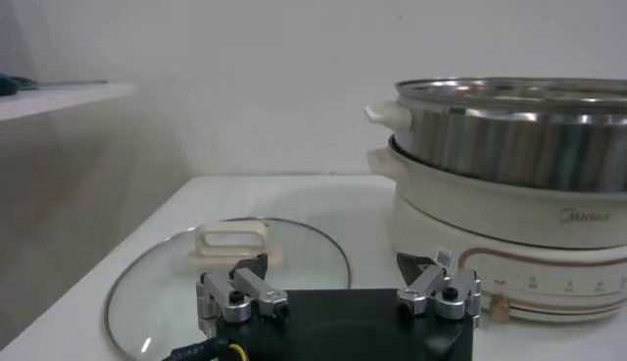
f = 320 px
Of pixel (610, 340) and pixel (225, 28), which is a longer way from the camera? Format: JSON
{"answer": "pixel (225, 28)"}
Of pixel (523, 89) and pixel (471, 96), which is a longer way from the camera? Format: JSON
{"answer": "pixel (523, 89)"}
Of pixel (172, 50) and pixel (562, 294), which is a longer way from the camera? Format: JSON
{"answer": "pixel (172, 50)"}
the depth at pixel (293, 135)? Answer in centimeters. Format: JSON
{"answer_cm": 71.5}
If I drew a straight line from pixel (610, 340) to pixel (172, 50), how long would it be? Answer in centimeters. Format: JSON
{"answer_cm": 79.5}
Between pixel (471, 96) and pixel (562, 294), how far is it? Answer in centimeters. Format: JSON
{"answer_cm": 19.8}
